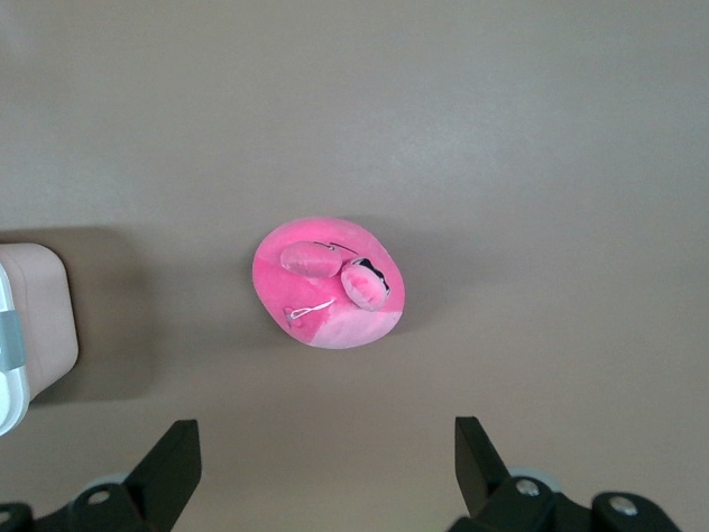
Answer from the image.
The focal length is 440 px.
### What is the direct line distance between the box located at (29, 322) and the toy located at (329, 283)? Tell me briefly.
Somewhere around 0.335 m.

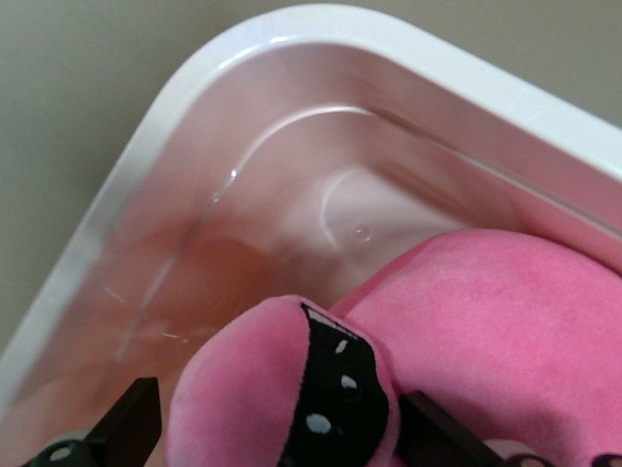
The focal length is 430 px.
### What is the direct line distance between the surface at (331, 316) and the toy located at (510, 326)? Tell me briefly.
Somewhere around 0.062 m.

